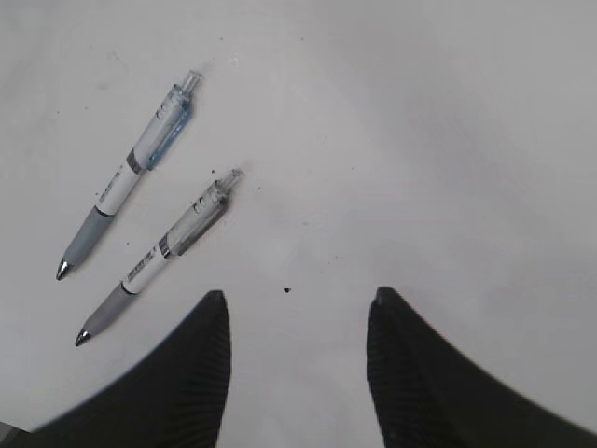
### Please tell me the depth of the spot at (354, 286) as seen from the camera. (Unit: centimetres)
About 24.3 cm.

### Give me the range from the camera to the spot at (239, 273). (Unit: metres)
About 0.258 m.

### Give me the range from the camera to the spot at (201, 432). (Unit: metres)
About 0.091 m.

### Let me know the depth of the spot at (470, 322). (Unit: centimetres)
About 23.2 cm.

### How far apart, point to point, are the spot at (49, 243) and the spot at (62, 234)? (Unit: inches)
About 0.4 in.

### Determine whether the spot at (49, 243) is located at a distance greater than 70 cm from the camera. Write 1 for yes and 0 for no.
0

